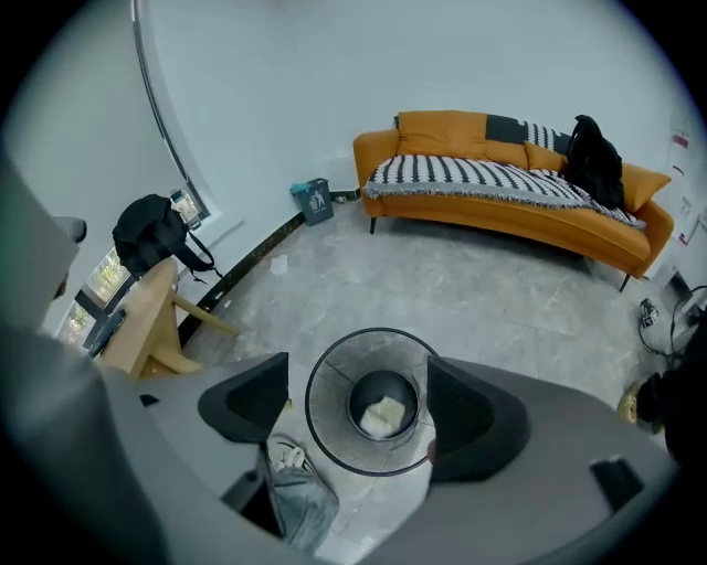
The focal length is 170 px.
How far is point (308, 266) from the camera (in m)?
0.881
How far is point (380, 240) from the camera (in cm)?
92.4
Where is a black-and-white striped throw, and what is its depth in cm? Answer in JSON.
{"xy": [474, 180], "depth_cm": 49.6}
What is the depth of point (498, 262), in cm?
65.2
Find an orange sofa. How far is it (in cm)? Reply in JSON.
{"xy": [442, 132], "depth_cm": 66.3}
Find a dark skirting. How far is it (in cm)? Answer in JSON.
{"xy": [260, 248], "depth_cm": 100.1}
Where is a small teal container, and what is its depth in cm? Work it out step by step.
Position in the image: (314, 201)
Endpoints: (298, 206), (331, 197)
Apparent size = sqrt((331 - 298)^2 + (206 - 197)^2) = 34 px
Physical size: about 23.6 cm
Depth = focal length * physical size / apparent size = 170 * 23.6 / 34 = 118.0 cm
